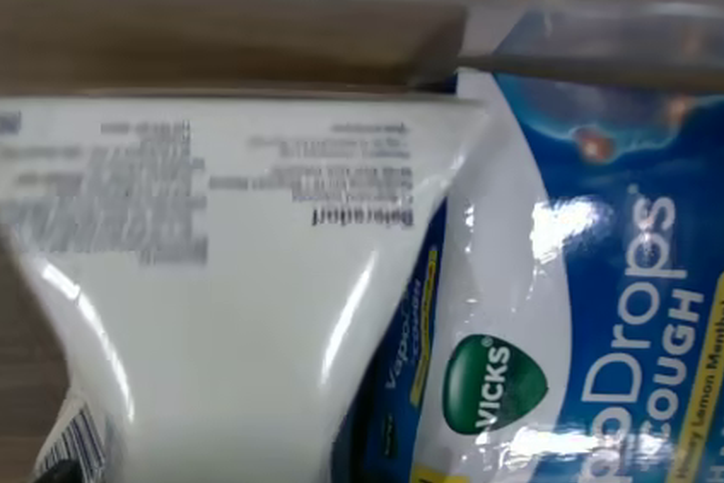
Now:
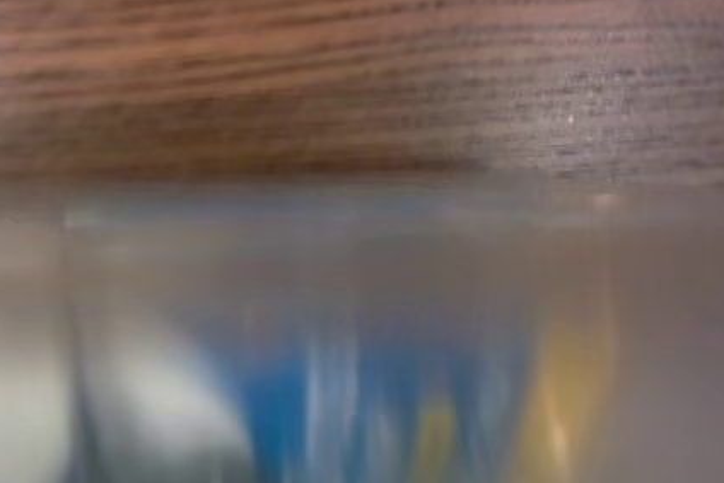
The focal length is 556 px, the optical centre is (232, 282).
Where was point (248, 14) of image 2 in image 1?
[560, 30]
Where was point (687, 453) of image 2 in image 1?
out of view
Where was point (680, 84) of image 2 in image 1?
out of view
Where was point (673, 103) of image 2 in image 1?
out of view
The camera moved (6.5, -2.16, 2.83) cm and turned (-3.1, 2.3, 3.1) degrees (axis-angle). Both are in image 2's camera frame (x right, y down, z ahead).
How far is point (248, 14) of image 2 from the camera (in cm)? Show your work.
Match in image 1: (560, 30)
Lens distortion: small
Corrected for the turn = (560, 30) rotated by (3.1, -2.3, -3.1) degrees = (524, -18)
Parallax in x = 524 − 248 = 276 px
Pixels from centre = 524 − 232 = 292 px
Depth = (focal length × move right − pixels from centre × move ahead) / parallax = (556 × 6.5 − 292 × 2.83) / 276 = (3614 − 826.36) / 276 = 2787.64 / 276 = 10.1 cm
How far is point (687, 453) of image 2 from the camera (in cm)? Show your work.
Match in image 1: out of view, so can't triangulate
Estimated depth ≈ 13.6 cm
